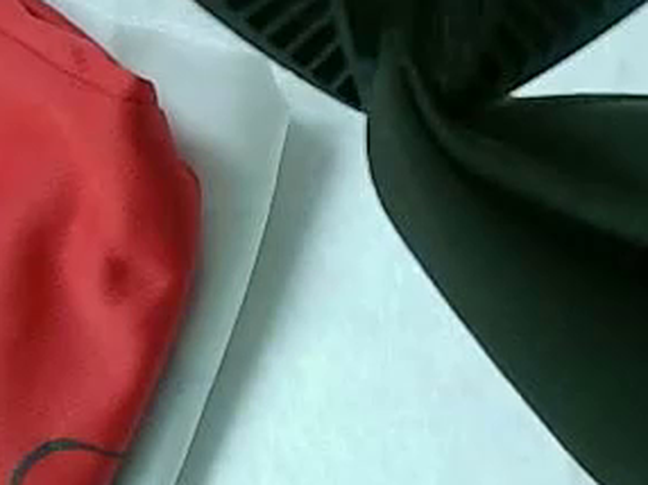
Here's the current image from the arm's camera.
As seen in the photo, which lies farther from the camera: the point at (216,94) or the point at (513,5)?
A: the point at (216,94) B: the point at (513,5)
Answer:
A
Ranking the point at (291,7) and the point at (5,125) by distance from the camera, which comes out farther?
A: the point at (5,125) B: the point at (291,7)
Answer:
A
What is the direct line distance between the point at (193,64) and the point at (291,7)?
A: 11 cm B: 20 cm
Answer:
A
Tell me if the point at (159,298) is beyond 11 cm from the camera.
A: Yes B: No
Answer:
A
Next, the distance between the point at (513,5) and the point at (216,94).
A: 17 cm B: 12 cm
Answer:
B
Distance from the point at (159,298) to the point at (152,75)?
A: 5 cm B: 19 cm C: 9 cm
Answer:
A
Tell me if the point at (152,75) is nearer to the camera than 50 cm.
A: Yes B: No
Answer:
A
